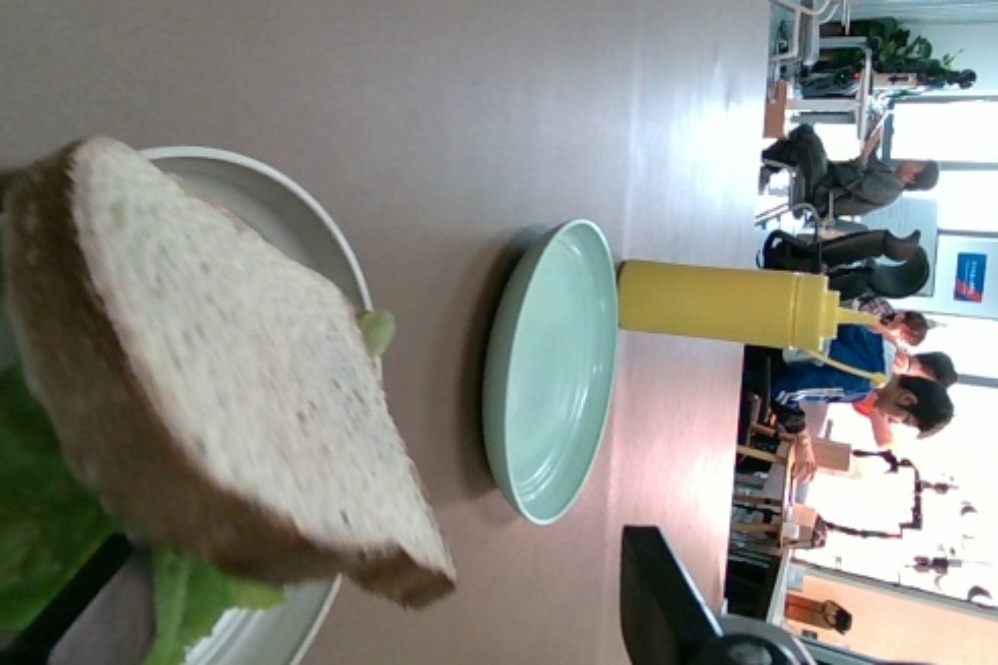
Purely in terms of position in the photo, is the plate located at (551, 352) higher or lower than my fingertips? higher
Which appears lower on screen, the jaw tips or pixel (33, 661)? pixel (33, 661)
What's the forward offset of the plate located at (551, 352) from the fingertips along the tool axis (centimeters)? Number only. 38.6
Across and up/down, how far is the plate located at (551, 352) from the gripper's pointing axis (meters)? right 0.086, then down 0.045
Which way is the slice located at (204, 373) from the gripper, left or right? left
